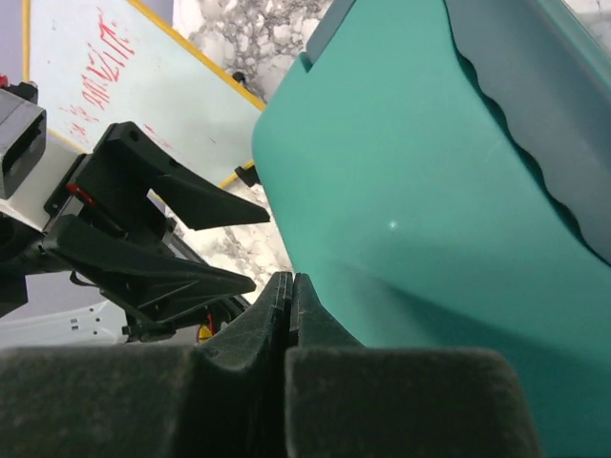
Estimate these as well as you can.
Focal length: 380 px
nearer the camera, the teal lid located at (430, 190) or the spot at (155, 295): The teal lid located at (430, 190).
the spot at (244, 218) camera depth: 29.5 cm.
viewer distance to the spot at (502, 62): 11.0 cm.
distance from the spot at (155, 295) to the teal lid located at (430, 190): 19.6 cm.
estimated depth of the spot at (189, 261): 24.4 cm.
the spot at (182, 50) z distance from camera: 35.4 cm.
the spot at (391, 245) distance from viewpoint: 14.8 cm.
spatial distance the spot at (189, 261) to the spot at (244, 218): 6.5 cm.
